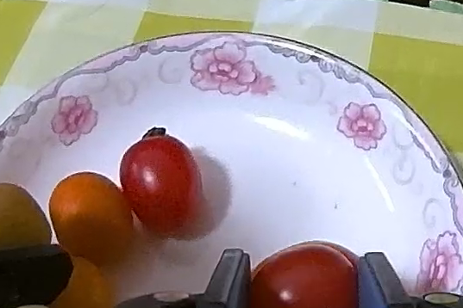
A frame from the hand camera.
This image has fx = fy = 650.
To get the red tomato at column 160, row 179 more centred, should the arm rotate the camera a bit right?
Answer:
No
Suppose you trimmed away the left half of the picture. Would most of the red tomato at column 160, row 179 remain?
Answer:
No
